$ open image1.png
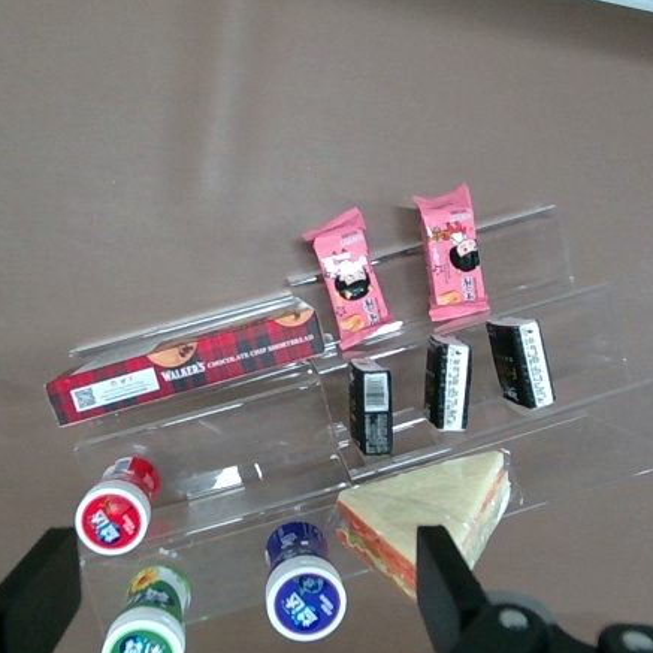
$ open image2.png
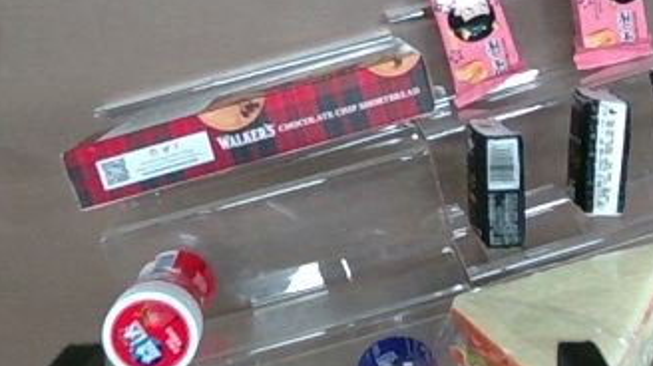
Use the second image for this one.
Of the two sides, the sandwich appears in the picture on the right.
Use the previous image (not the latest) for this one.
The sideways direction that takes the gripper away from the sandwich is left.
